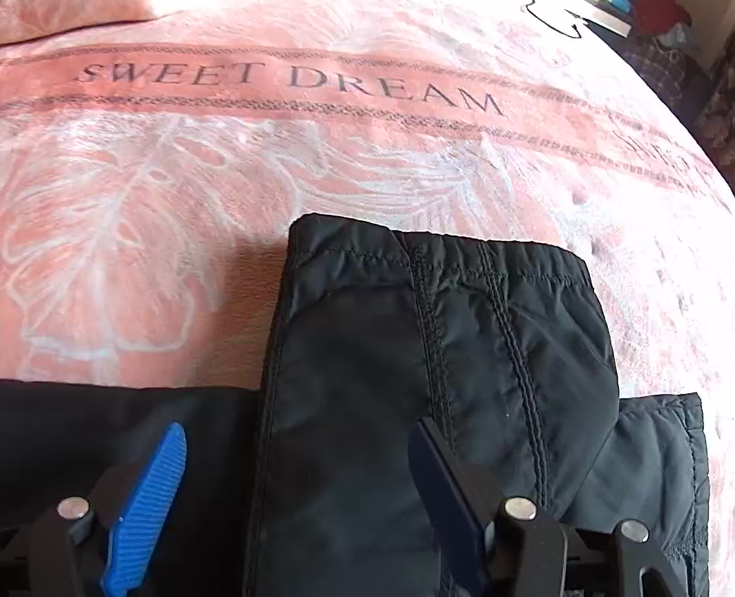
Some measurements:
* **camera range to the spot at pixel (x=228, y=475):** 14 centimeters
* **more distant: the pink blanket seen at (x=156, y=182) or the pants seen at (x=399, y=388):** the pink blanket
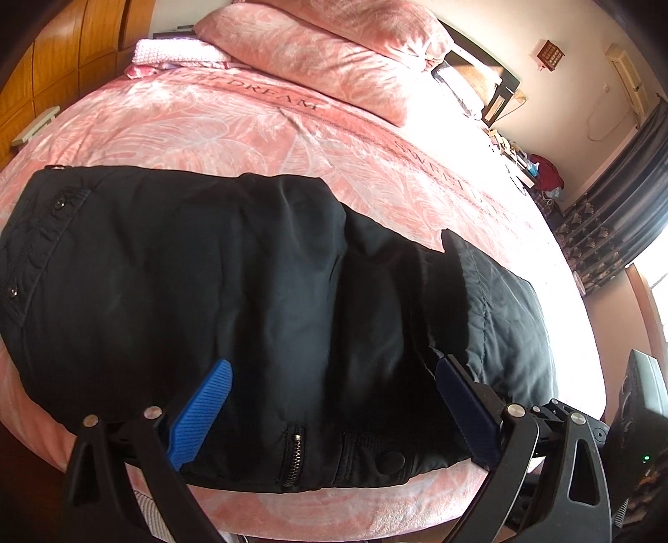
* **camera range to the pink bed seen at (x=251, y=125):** 32 centimeters
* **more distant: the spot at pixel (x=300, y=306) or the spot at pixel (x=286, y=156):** the spot at pixel (x=286, y=156)
